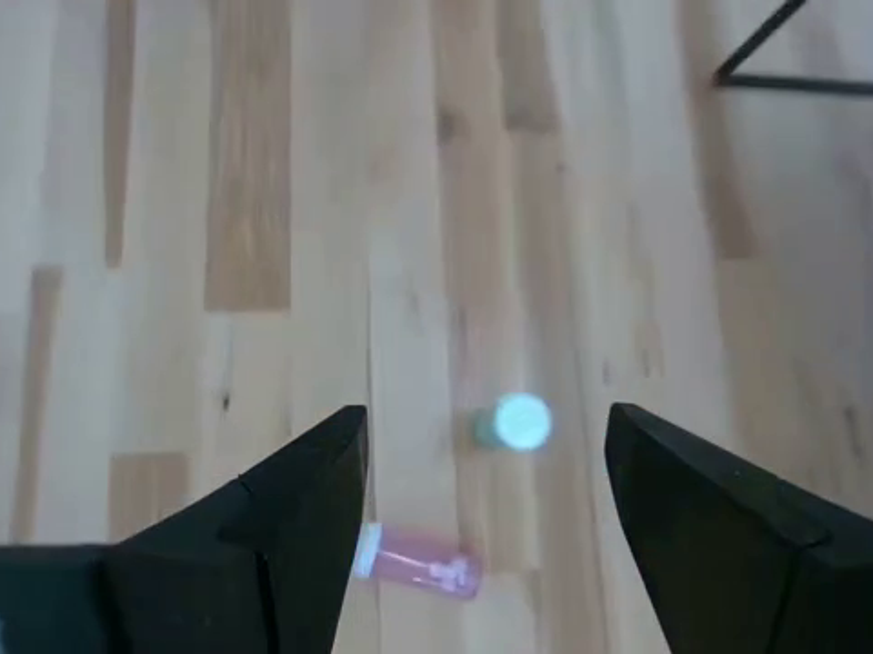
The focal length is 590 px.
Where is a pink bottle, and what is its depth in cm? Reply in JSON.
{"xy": [419, 560], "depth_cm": 30.0}
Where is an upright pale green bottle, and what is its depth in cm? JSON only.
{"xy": [521, 424], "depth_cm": 27.1}
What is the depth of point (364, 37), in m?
0.37
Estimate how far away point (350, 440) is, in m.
0.09
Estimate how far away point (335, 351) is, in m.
0.33
